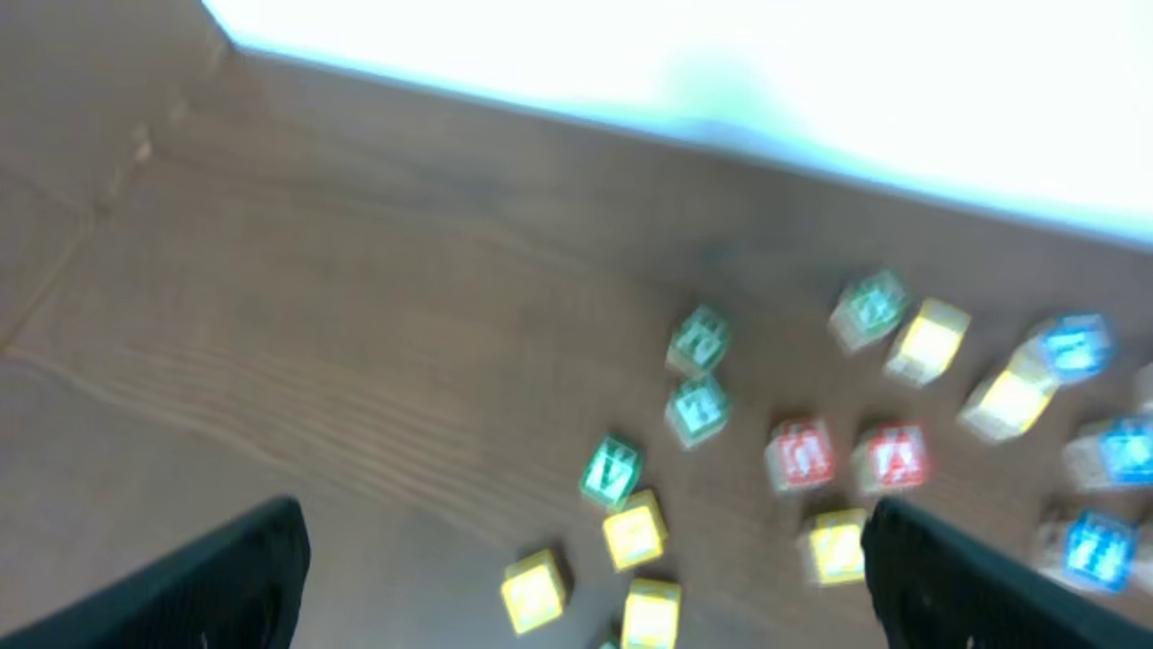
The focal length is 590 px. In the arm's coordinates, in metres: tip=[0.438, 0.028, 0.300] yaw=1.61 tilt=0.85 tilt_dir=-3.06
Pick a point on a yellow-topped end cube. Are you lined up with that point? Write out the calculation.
Yellow-topped end cube: at (635, 529)
Going straight down, the gripper lands at: (603, 560)
Gap right in the image ~ 0.020 m
Gap up in the image ~ 0.017 m
Image right, in the arm's axes = (cos(yaw), sin(yaw)) = (cos(1.61), sin(1.61)) = (-0.039, 0.999)
Image up, in the arm's axes = (-sin(yaw), cos(yaw)) = (-0.999, -0.039)
Move = gap right * image right + gap up * image up = 0.020 * (-0.039, 0.999) + 0.017 * (-0.999, -0.039) = (-0.018, 0.019) m
New position = tip + move = (0.438, 0.028) + (-0.018, 0.019) = (0.420, 0.047) m
Distance to move = sqrt((-0.018)**2 + 0.019**2) = 0.026 m
Lined up (within 0.02 m)? 0.026 >= 0.02, so no
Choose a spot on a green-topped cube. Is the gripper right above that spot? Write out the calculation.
Green-topped cube: at (698, 345)
Going straight down, the gripper lands at: (603, 560)
Gap right in the image ~ 0.065 m
Gap up in the image ~ 0.137 m
Image right, in the arm's axes = (cos(yaw), sin(yaw)) = (cos(1.61), sin(1.61)) = (-0.039, 0.999)
Image up, in the arm's axes = (-sin(yaw), cos(yaw)) = (-0.999, -0.039)
Move = gap right * image right + gap up * image up = 0.065 * (-0.039, 0.999) + 0.137 * (-0.999, -0.039) = (-0.139, 0.060) m
New position = tip + move = (0.438, 0.028) + (-0.139, 0.060) = (0.299, 0.088) m
Distance to move = sqrt((-0.139)**2 + 0.060**2) = 0.151 m
Lined up (within 0.02 m)? 0.151 >= 0.02, so no
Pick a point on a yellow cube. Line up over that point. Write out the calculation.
Yellow cube: at (534, 586)
Going straight down, the gripper lands at: (603, 560)
Gap right in the image ~ -0.042 m
Gap up in the image ~ -0.015 m
Image right, in the arm's axes = (cos(yaw), sin(yaw)) = (cos(1.61), sin(1.61)) = (-0.039, 0.999)
Image up, in the arm's axes = (-sin(yaw), cos(yaw)) = (-0.999, -0.039)
Move = gap right * image right + gap up * image up = -0.042 * (-0.039, 0.999) + (-0.015) * (-0.999, -0.039) = (0.017, -0.041) m
New position = tip + move = (0.438, 0.028) + (0.017, -0.041) = (0.455, -0.013) m
Distance to move = sqrt(0.017**2 + (-0.041)**2) = 0.044 m
Lined up to begin with (within 0.02 m)? 0.044 >= 0.02, so no
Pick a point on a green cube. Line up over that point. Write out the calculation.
Green cube: at (609, 478)
Going straight down, the gripper lands at: (603, 560)
Gap right in the image ~ 0.005 m
Gap up in the image ~ 0.048 m
Image right, in the arm's axes = (cos(yaw), sin(yaw)) = (cos(1.61), sin(1.61)) = (-0.039, 0.999)
Image up, in the arm's axes = (-sin(yaw), cos(yaw)) = (-0.999, -0.039)
Move = gap right * image right + gap up * image up = 0.005 * (-0.039, 0.999) + 0.048 * (-0.999, -0.039) = (-0.048, 0.003) m
New position = tip + move = (0.438, 0.028) + (-0.048, 0.003) = (0.390, 0.031) m
Distance to move = sqrt((-0.048)**2 + 0.003**2) = 0.048 m
Lined up to begin with (within 0.02 m)? 0.048 >= 0.02, so no
